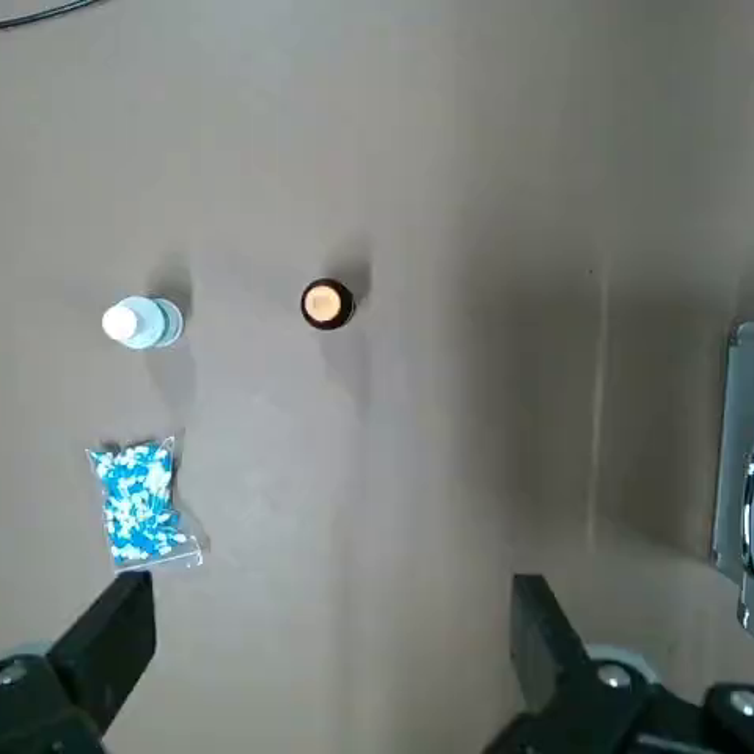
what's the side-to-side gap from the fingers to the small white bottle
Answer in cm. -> left 19.1cm
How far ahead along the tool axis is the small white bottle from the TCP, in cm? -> 37.3cm
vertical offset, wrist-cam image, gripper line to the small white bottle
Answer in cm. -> up 5.8cm
